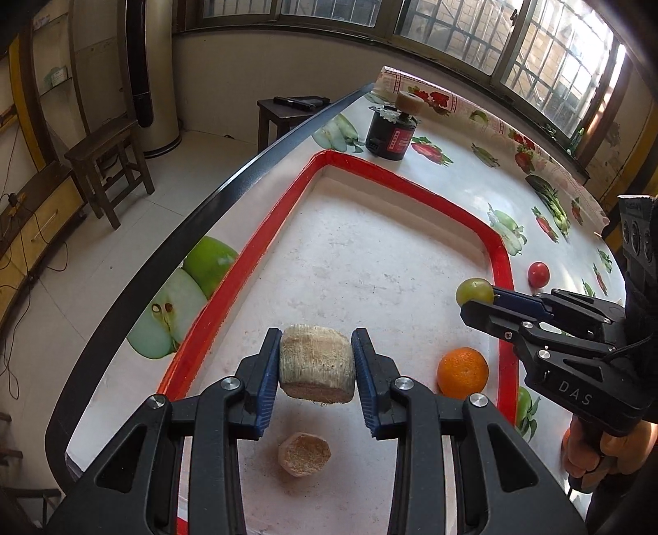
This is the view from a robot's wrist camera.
- point (x=306, y=96) depth beyond point (x=436, y=277): 0.919 metres
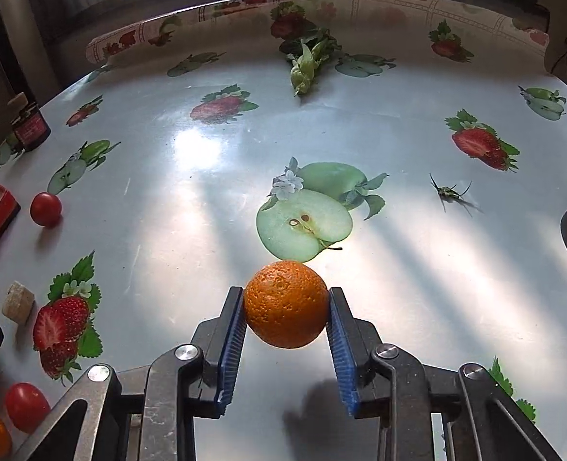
- point (x=383, y=130) depth beyond point (x=365, y=412): 0.180 metres
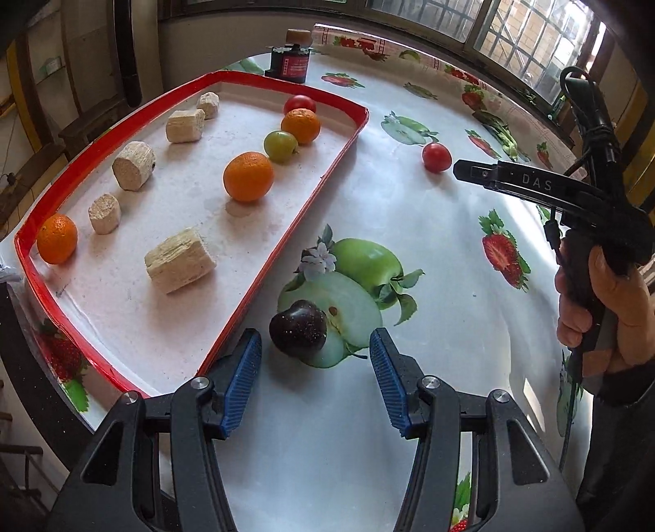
- point (x=426, y=316) depth beyond point (x=330, y=388): 0.029 metres
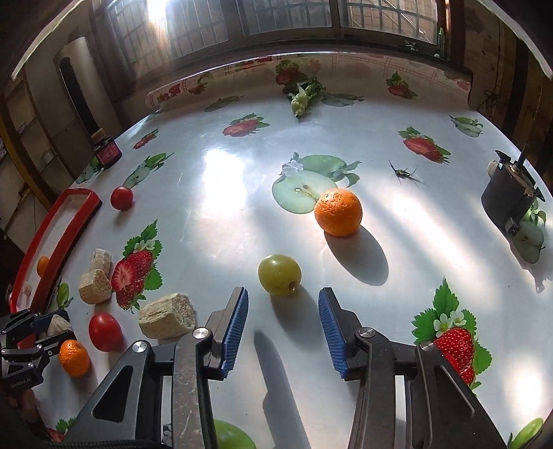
- point (x=119, y=229) depth beyond point (x=179, y=347): 0.139 metres
